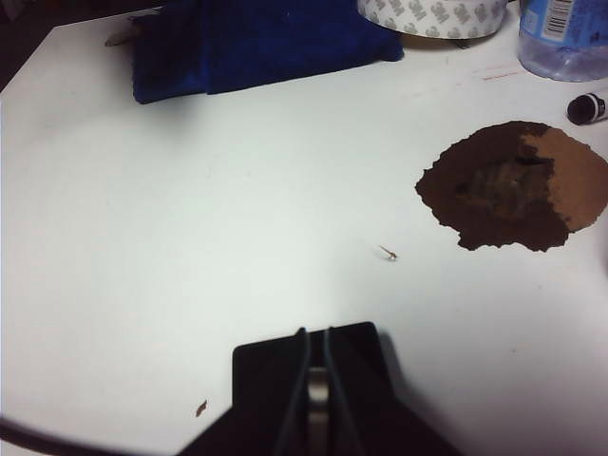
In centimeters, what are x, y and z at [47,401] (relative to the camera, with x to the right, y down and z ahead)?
(-9.6, 6.4, 15.8)

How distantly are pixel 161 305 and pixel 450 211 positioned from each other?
138 millimetres

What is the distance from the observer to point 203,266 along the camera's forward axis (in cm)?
19.7

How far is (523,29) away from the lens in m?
0.278

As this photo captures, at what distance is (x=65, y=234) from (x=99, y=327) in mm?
72

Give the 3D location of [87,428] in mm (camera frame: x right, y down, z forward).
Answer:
(-76, 70, 150)

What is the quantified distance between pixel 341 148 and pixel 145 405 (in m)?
0.164

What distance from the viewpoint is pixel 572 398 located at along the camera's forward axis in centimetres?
14.3

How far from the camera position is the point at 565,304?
0.167m

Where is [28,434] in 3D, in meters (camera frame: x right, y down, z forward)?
(-0.098, 0.073, 0.150)

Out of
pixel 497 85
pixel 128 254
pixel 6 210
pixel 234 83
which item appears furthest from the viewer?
pixel 234 83

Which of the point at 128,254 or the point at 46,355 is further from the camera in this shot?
the point at 128,254

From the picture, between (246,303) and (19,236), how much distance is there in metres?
0.140

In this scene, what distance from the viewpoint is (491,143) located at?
240 mm

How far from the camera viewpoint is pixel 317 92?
0.297m

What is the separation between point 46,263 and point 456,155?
21.7cm

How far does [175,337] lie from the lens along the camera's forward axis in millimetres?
172

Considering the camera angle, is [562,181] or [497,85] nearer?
[562,181]

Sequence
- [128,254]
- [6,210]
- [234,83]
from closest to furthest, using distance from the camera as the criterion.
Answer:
[128,254] < [6,210] < [234,83]

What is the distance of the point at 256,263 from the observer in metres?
0.195

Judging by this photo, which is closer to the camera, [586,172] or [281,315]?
[281,315]

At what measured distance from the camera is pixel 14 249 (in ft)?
0.732

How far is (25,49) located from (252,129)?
31.6cm
